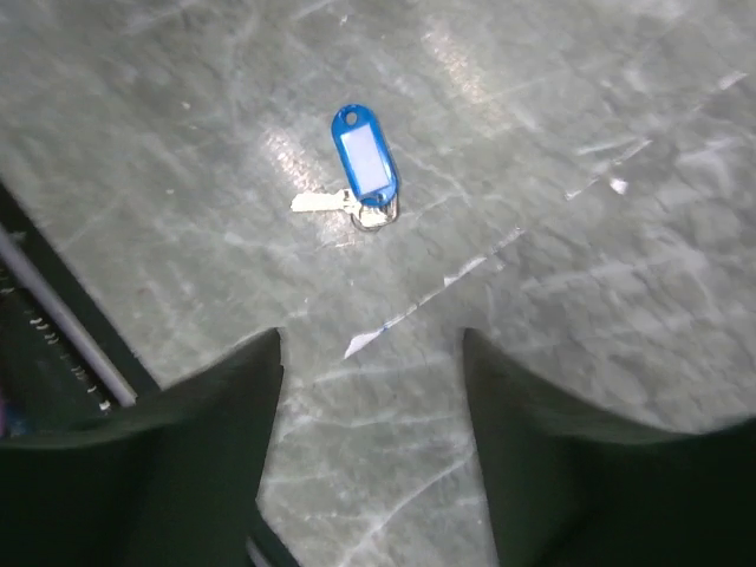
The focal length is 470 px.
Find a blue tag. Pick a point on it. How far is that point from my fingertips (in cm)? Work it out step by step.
Where the fingertips would meet: at (370, 339), depth ≈ 14.9 cm
Blue tag: at (356, 130), depth ≈ 21.4 cm
Forward = object depth − fingertip depth = 21.4 − 14.9 = 6.5 cm
Right of the fingertips ≈ -0.9 cm
Down from the fingertips ≈ -8.8 cm
Straight-line distance = √(forward² + right² + down²) = √(6.5² + (-0.9)² + (-8.8)²) = 11.0 cm
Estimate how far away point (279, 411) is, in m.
0.25
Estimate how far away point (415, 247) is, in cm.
22.2
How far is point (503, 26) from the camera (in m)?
0.20
